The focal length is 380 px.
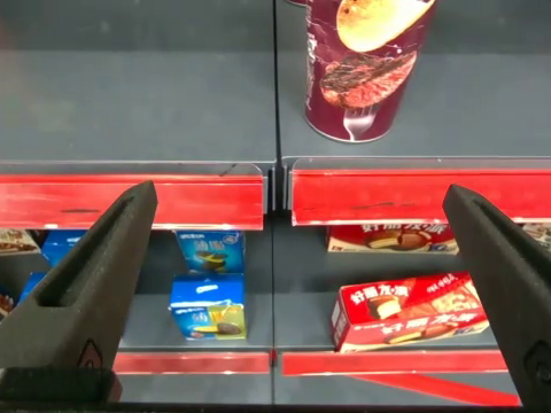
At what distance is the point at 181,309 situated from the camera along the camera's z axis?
1.560ft

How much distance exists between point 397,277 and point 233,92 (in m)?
0.45

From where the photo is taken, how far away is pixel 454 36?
1.115 ft

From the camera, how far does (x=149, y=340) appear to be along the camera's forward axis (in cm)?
56.2

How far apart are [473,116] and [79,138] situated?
11.12 inches

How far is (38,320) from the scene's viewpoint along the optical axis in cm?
7.2

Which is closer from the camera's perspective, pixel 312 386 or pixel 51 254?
pixel 51 254

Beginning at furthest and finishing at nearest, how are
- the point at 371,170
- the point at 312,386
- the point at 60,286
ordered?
1. the point at 312,386
2. the point at 371,170
3. the point at 60,286

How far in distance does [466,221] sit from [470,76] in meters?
0.24

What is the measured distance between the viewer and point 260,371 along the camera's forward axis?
563 millimetres

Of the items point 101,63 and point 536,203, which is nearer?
point 536,203

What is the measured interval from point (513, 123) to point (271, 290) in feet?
1.41

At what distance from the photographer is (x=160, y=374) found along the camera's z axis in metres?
0.56

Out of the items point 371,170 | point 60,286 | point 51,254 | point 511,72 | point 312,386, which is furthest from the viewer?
point 312,386

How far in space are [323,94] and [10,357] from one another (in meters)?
0.21

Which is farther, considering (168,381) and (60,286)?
(168,381)

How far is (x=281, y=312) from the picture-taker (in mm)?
586

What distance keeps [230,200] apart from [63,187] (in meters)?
0.11

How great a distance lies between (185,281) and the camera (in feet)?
1.59

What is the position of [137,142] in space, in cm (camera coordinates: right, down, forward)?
(-9.5, -4.4, 25.9)

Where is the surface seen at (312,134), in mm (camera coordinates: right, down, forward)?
(26, -50, 262)

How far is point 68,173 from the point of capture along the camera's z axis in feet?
0.81

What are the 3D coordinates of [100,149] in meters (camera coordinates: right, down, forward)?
(-0.119, -0.039, 0.255)
